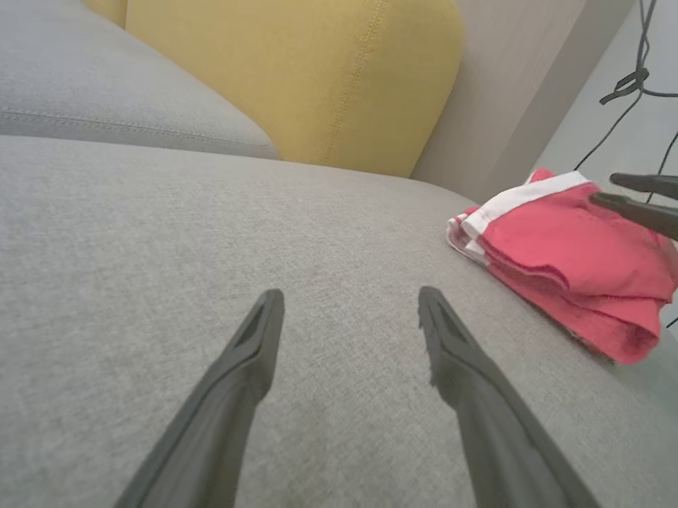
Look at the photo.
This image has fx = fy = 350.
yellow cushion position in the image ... (298, 77)
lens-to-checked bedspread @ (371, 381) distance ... Checked bedspread not visible.
